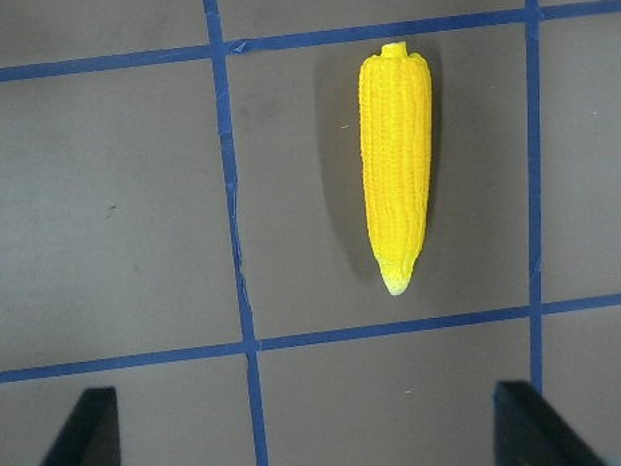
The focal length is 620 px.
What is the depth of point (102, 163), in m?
0.468
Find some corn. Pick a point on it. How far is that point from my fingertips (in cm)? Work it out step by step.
Where the fingertips would meet: pixel (302, 398), depth: about 16.0 cm
Corn: pixel (394, 83), depth: about 42.3 cm
Ahead = object depth - fingertip depth = 42.3 - 16.0 = 26.3 cm
Right of the fingertips: about 8.3 cm
Down from the fingertips: about -12.1 cm
Total distance = sqrt(ahead^2 + right^2 + down^2) = sqrt(26.3^2 + 8.3^2 + (-12.1)^2) = 30.1 cm
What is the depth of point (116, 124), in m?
0.463
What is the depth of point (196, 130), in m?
0.467
